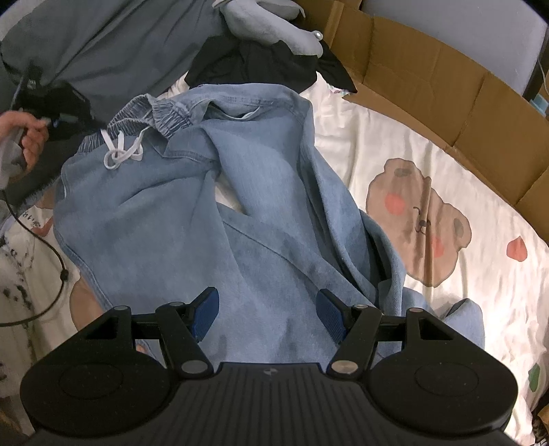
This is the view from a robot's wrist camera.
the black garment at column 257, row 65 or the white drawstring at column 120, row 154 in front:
white drawstring
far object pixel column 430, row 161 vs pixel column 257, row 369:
pixel column 430, row 161
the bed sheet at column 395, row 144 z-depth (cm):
46.7
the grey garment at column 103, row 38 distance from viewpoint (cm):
34.4
